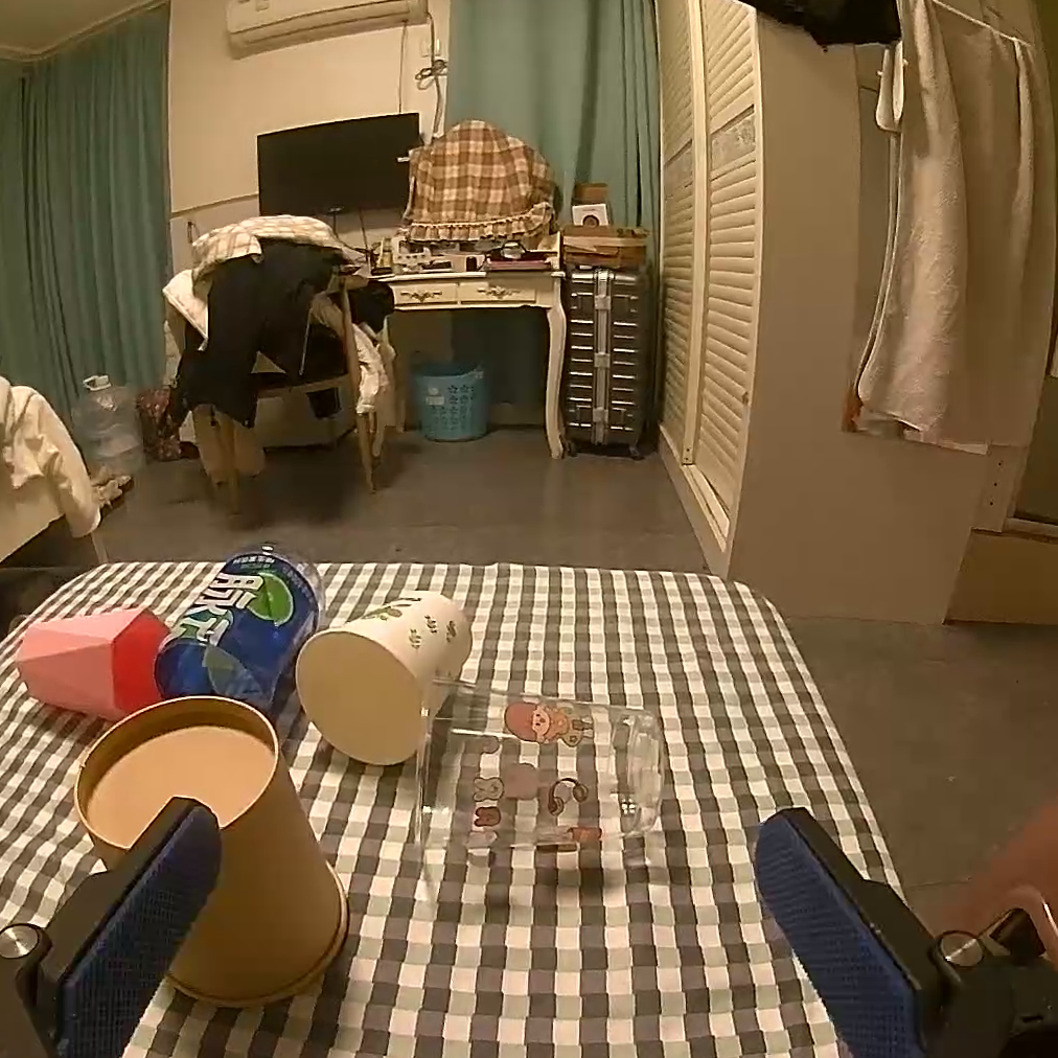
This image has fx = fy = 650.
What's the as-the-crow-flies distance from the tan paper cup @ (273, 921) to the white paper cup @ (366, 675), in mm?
125 millimeters
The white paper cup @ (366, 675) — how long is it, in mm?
88 millimeters
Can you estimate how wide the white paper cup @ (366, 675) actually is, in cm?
6.1 centimeters
